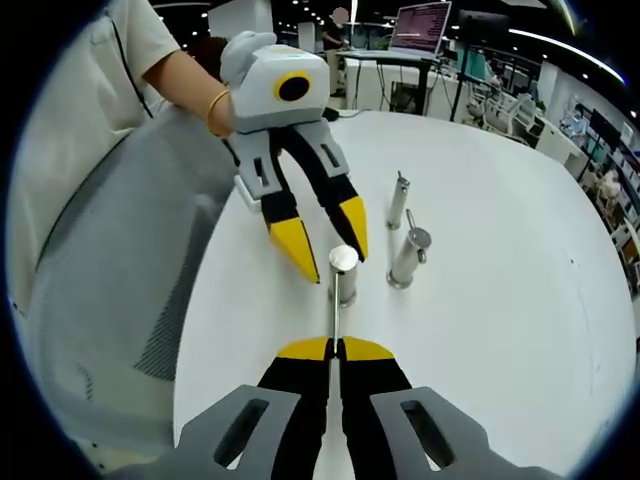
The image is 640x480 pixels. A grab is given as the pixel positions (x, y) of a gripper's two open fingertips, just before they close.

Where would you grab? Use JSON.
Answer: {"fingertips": [[373, 258], [441, 266]]}

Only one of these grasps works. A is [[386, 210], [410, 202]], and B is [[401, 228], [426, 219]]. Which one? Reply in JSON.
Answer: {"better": "A", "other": "misses"}

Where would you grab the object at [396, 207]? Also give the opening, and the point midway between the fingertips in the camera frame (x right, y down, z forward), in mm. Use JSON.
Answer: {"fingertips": [[386, 210], [408, 199]], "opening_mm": 32, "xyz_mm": [71, -42, 210]}

